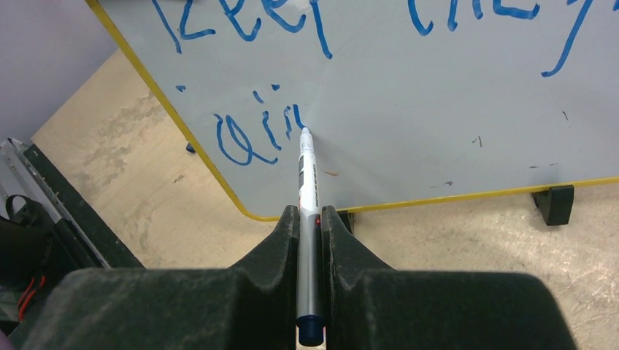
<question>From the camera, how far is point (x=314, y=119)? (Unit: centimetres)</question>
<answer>19.1 cm</answer>
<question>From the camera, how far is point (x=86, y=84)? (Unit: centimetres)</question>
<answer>53.8 cm</answer>
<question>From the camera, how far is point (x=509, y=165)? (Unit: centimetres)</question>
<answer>18.9 cm</answer>
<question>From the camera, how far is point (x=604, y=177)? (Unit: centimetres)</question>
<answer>18.4 cm</answer>
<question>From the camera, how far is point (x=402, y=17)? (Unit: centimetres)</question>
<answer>14.1 cm</answer>
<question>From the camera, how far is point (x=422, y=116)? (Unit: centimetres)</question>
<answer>17.6 cm</answer>
